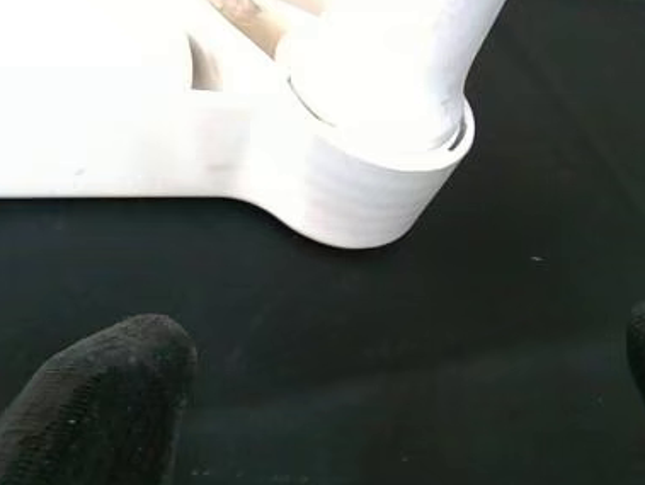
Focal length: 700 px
what is distance of the surface at (339, 438) to the camera
Answer in a sentence.
=> From where the picture was taken, the surface at (339, 438) is about 0.227 metres away.
Order the surface at (390, 50) and the surface at (623, 205) by distance to the camera: which is closest? Answer in a sentence.
=> In this photo, of the surface at (390, 50) and the surface at (623, 205), the one closer to the camera is the surface at (390, 50).
The surface at (319, 70) closer than 0.15 metres to the lens? Reply YES or NO.
=> NO
Along the viewing direction, how far away is the surface at (48, 142)? Answer in a sentence.
=> In camera coordinates, the surface at (48, 142) has a depth of 0.223 metres.
What's the depth to the surface at (288, 348)? Answer in a sentence.
=> The distance between the lens and the surface at (288, 348) is 0.241 metres.
